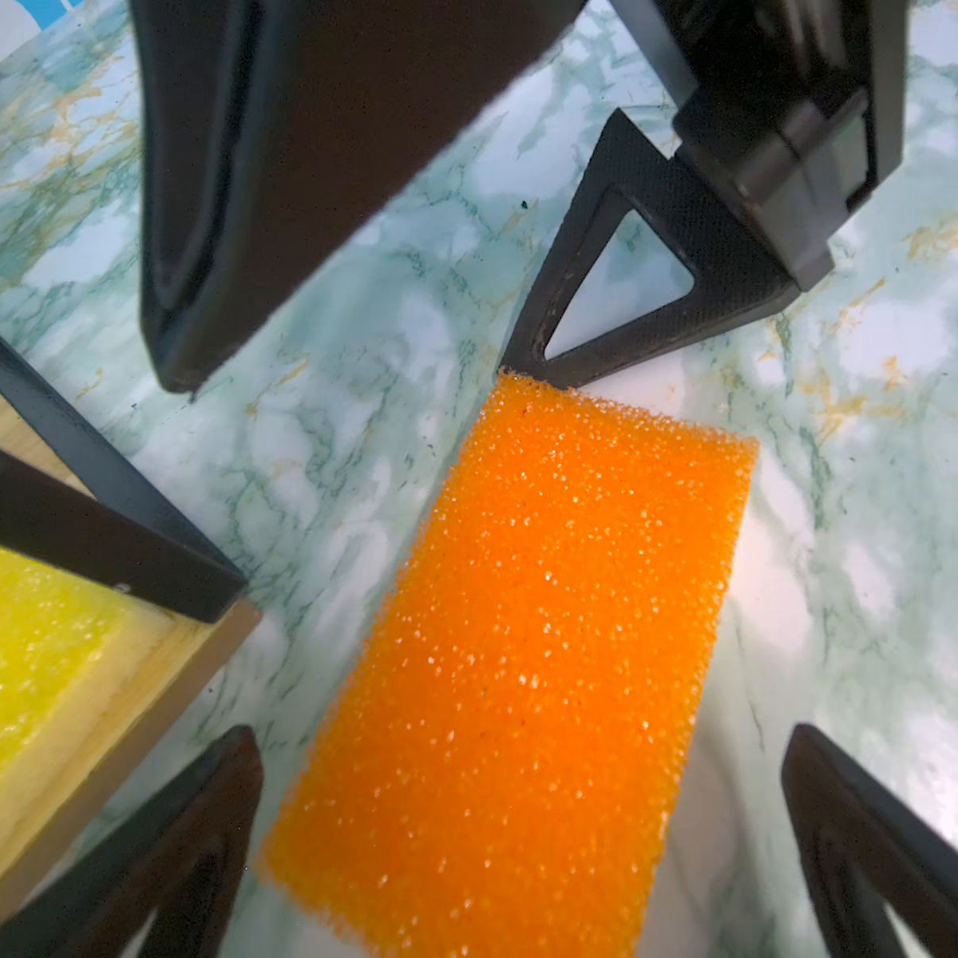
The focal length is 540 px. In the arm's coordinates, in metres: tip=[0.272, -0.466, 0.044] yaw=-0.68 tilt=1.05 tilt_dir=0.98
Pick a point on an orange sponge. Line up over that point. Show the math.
Orange sponge: at (470, 826)
Going straight down, the gripper lands at: (520, 759)
Gap right in the picture ≈ -0.010 m
Gap up in the picture ≈ -0.010 m
Picture right, in the arm's axes = (cos(yaw), sin(yaw)) = (cos(-0.68), sin(-0.68)) = (0.778, -0.629)
Picture up, in the arm's axes = (-sin(yaw), cos(yaw)) = (0.629, 0.778)
Move = gap right * picture right + gap up * picture up = -0.010 * (0.778, -0.629) + (-0.010) * (0.629, 0.778) = (-0.014, -0.001) m
Target = tip + move = (0.272, -0.466) + (-0.014, -0.001) = (0.258, -0.467) m
Distance to move = sqrt((-0.014)^2 + (-0.001)^2) = 0.014 m
Lined up before the move (within 0.02 m)? 0.014 < 0.02, so yes
